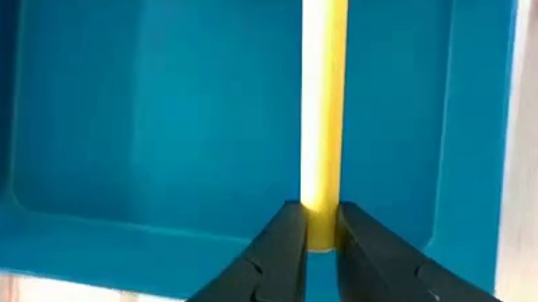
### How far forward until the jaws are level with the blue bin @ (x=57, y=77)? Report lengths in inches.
Roughly 5.9 inches ahead of the tips.

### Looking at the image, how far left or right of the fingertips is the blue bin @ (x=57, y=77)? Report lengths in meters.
That's 0.142 meters to the left.

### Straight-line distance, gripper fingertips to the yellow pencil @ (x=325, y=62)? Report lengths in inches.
The fingertips are 1.6 inches from the yellow pencil @ (x=325, y=62).

